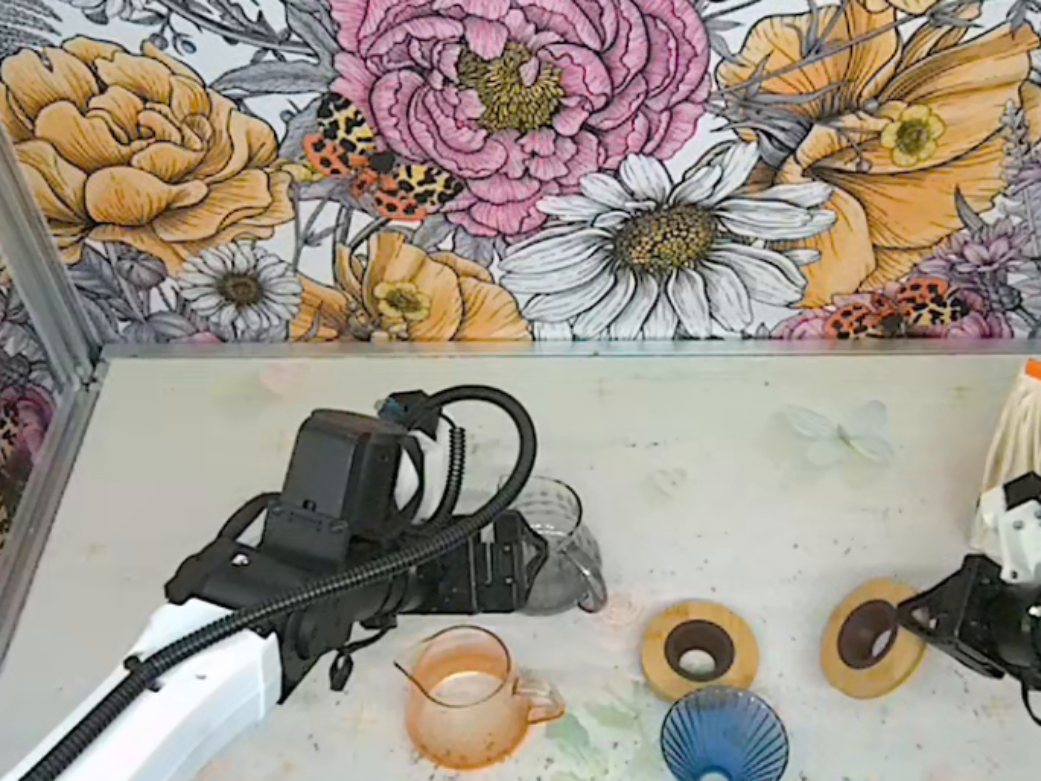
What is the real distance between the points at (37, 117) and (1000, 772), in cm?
102.0
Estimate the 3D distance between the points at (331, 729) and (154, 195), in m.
0.555
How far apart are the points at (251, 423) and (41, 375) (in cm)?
24.1
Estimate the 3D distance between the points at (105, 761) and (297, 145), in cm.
73.3
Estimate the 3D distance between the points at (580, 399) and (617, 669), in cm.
32.4
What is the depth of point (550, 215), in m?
1.152
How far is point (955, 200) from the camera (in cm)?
114.4
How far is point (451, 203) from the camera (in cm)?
113.8
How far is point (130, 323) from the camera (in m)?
1.256
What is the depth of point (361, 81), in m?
1.039
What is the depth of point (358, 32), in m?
1.000
